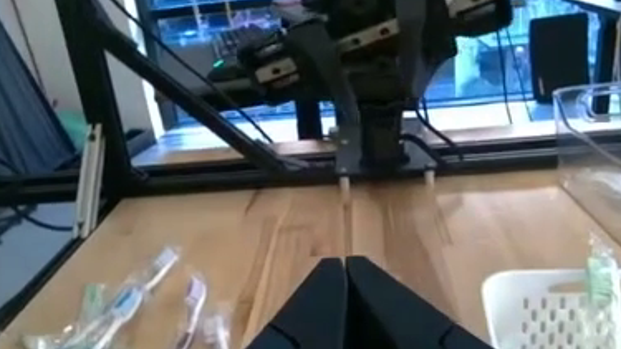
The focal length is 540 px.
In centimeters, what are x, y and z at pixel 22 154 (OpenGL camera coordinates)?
(-160.3, 11.1, -294.4)

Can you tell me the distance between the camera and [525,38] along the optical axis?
3387mm

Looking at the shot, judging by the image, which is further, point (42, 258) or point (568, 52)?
point (568, 52)

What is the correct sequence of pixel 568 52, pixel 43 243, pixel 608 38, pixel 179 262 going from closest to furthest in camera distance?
pixel 179 262 → pixel 43 243 → pixel 608 38 → pixel 568 52

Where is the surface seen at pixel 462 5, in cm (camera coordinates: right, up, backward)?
(9.9, 11.0, -35.2)

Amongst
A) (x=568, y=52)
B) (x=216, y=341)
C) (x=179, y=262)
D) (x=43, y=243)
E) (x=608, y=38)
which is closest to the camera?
(x=216, y=341)

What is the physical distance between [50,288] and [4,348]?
91mm

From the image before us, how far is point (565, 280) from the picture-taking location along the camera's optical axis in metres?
0.328

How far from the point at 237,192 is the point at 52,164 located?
2896 mm

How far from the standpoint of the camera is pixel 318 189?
0.691 m

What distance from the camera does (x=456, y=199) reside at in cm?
62.6

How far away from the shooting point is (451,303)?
447 millimetres

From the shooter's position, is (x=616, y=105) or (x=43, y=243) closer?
(x=43, y=243)

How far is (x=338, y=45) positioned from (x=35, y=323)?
36.5 cm

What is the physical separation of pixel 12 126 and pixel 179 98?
267.2 centimetres

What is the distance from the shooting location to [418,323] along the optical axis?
74mm

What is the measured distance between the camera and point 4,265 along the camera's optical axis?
2300 millimetres

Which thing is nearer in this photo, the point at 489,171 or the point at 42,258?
the point at 42,258

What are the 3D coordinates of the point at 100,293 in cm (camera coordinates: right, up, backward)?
(-19.7, -11.2, -49.6)

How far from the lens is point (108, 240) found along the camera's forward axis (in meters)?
0.617

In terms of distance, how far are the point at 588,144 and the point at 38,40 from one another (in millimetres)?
3383

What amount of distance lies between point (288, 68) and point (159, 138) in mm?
3408

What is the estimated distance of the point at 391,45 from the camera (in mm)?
367
